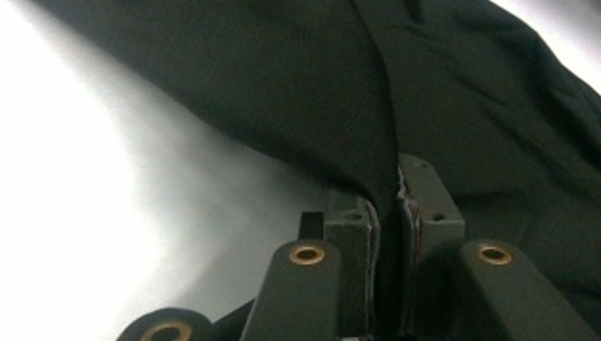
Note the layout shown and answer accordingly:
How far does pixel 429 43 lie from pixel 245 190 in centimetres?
10.7

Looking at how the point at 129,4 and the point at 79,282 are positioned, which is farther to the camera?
the point at 129,4

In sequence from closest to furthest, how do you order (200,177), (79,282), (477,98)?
(79,282) → (200,177) → (477,98)

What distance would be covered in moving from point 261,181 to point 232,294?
41 mm

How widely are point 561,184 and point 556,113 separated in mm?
33

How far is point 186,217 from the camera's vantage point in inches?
5.61

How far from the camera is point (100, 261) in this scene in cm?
13.2

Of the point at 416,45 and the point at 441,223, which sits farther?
the point at 416,45

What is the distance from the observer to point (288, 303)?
6.0cm

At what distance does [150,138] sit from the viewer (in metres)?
0.153

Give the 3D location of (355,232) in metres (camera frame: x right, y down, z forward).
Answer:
(0.010, 0.012, 0.078)

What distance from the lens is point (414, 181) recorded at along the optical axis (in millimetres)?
92

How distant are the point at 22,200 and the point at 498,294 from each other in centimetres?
13.9

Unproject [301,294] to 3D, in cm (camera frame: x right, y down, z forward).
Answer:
(0.0, 1.8, 6.2)

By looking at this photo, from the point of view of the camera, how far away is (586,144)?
0.540 ft

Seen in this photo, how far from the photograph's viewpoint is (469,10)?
18.9cm

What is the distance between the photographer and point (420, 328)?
8.0 cm
